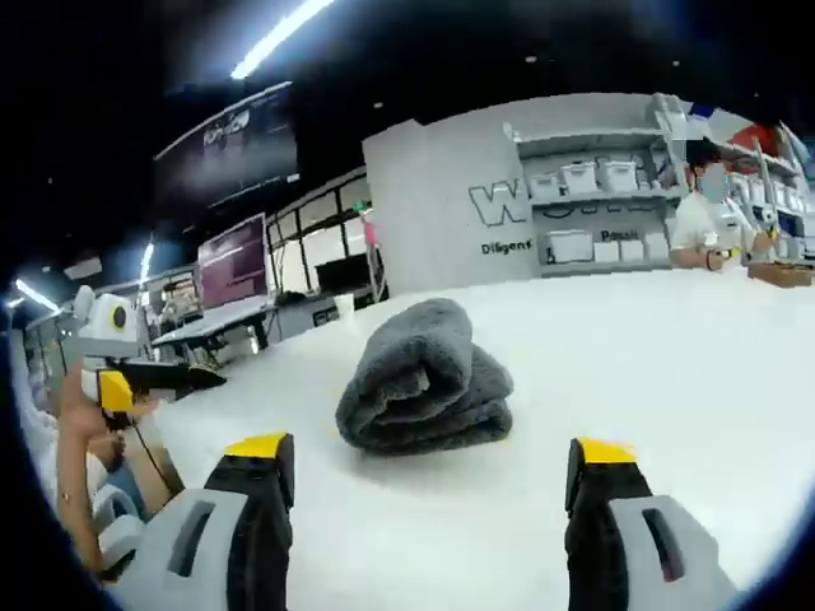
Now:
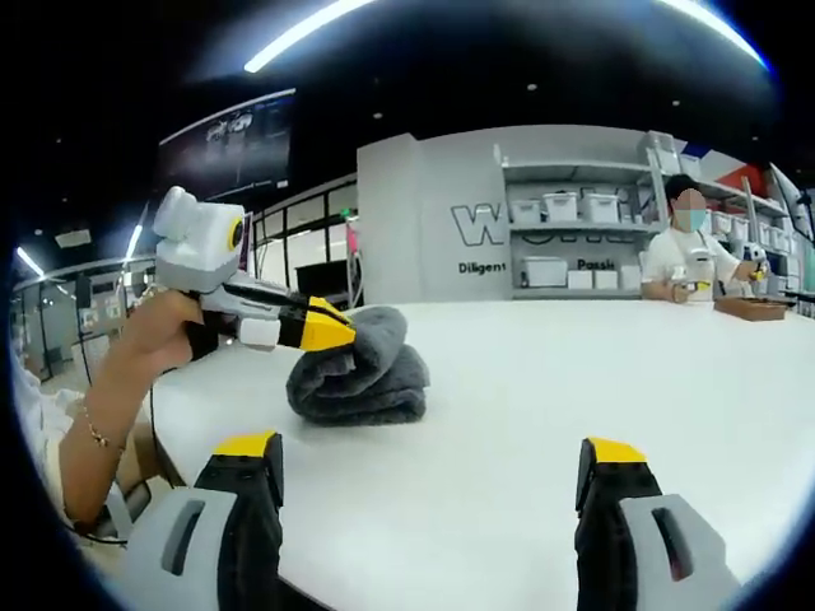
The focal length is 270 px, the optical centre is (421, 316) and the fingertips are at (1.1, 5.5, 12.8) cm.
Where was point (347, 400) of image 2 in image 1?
[417, 424]
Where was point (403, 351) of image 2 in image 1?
[474, 354]
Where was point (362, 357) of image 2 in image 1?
[440, 373]
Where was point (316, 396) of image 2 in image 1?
[376, 424]
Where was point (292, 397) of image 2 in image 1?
[344, 428]
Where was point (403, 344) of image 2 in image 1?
[472, 344]
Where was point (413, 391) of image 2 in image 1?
[496, 402]
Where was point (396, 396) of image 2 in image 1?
[479, 412]
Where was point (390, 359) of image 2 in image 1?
[469, 369]
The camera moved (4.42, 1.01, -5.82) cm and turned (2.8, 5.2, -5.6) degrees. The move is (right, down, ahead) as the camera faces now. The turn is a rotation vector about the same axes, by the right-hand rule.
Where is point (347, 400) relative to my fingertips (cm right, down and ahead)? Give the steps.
Match in image 1: (417, 424)
Lens distortion: small
Corrected for the turn = (417, 424) rotated by (-2.8, -5.2, 5.6) degrees = (381, 438)
Parallax in y = 438 − 400 = 38 px
Pixels from centre = 438 − 316 = 122 px
Depth = (focal length × move down − pixels from centre × move ahead) / parallax = (270 × 1.01 − 122 × (-5.82)) / 38 = (272.7 − (-710.04)) / 38 = 982.74 / 38 = 25.9 cm
Right of the camera ≈ -7.6 cm
Down from the camera ≈ 8.6 cm
From the fingertips = (right, down, depth) − fingertips = (-7.6, 8.6, 25.9) − (1.1, 5.5, 12.8) = (-8.7, 3.1, 13.1) cm
Between the fingers? no
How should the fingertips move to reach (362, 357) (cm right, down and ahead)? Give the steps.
Match in image 1: (440, 373)
Lens distortion: small
Corrected for the turn = (440, 373) rotated by (-2.8, -5.2, 5.6) degrees = (409, 387)
Parallax in x = 409 − 362 = 47 px
Pixels from centre = 409 − 421 = -12 px
Depth = (focal length × move right − pixels from centre × move ahead) / parallax = (270 × 4.42 − (-12) × (-5.82)) / 47 = (1193.4 − 69.84) / 47 = 1123.56 / 47 = 23.9 cm
Right of the camera ≈ -5.4 cm
Down from the camera ≈ 3.7 cm
From the fingertips = (right, down, depth) − fingertips = (-5.4, 3.7, 23.9) − (1.1, 5.5, 12.8) = (-6.5, -1.8, 11.1) cm
Between the fingers? no
